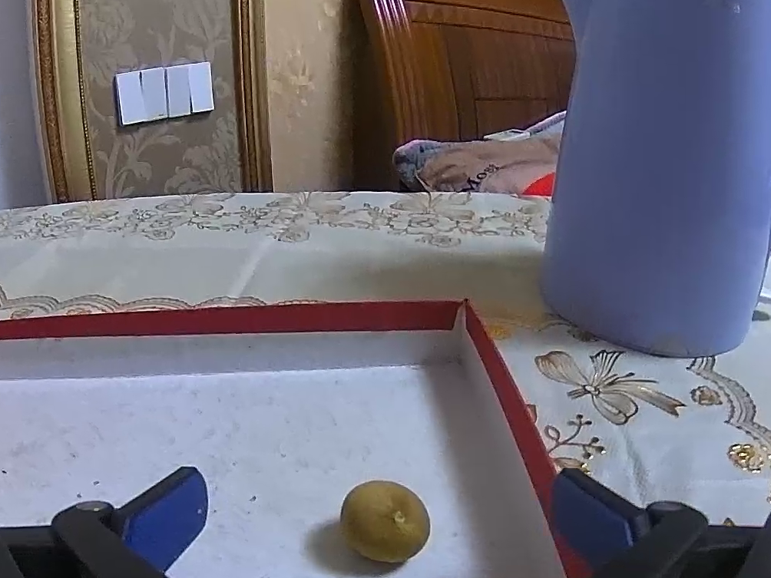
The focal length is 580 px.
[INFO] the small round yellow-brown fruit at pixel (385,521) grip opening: 2.9 cm
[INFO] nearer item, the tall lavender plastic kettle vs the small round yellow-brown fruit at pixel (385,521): The small round yellow-brown fruit
